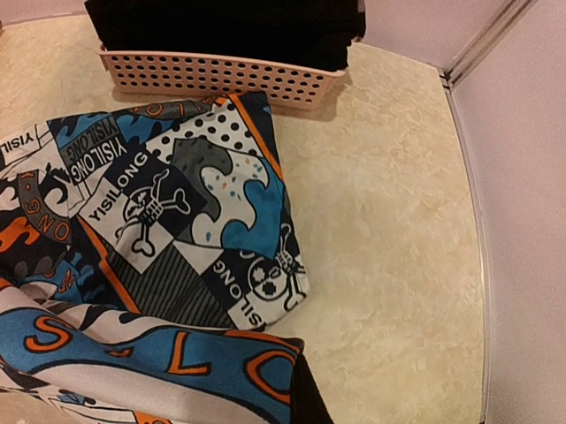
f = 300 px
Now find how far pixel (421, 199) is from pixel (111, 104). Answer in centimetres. 43.1
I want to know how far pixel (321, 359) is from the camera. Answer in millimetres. 291
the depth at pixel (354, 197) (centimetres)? 36.0
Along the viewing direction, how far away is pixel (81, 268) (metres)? 0.262
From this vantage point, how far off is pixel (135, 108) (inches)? 12.3
